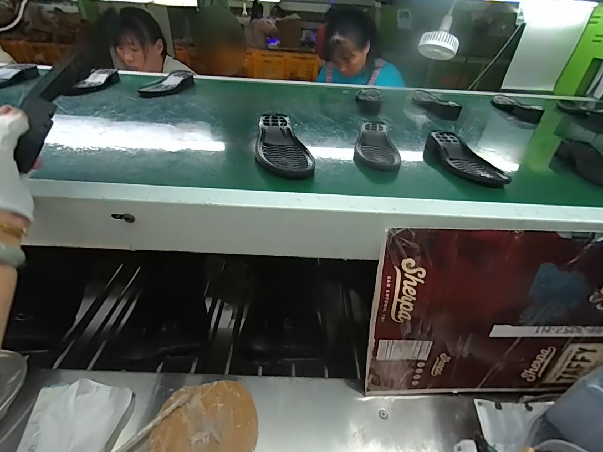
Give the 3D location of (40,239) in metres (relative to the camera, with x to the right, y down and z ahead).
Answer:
(-0.326, 0.016, 0.388)

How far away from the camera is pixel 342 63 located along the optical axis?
1.318 metres

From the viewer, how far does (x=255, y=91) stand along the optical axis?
926 mm

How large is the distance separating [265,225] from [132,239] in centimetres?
18.0

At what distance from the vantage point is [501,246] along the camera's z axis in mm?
394

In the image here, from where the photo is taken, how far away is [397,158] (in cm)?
53.9

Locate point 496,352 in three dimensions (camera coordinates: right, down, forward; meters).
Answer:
(0.304, 0.197, 0.483)

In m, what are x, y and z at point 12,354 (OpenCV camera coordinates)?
(-0.530, 0.236, 0.569)

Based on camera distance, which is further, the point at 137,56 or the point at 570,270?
the point at 137,56

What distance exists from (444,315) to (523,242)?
140 mm

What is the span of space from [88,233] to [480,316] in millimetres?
546

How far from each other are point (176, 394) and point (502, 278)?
529mm

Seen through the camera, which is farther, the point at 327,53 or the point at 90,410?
the point at 327,53

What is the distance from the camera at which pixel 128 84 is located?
1.000 metres

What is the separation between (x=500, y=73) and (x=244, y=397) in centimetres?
141.3

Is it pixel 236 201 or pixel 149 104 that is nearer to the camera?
pixel 236 201

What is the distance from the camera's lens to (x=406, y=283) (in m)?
0.426

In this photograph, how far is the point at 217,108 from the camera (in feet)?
2.499

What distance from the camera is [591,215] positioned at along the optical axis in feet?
1.345

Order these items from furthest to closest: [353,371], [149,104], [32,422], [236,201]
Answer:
[149,104]
[353,371]
[32,422]
[236,201]

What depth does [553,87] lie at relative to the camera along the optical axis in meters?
1.228

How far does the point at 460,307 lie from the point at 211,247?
1.157ft

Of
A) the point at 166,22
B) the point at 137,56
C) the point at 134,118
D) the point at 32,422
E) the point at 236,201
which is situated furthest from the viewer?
the point at 166,22
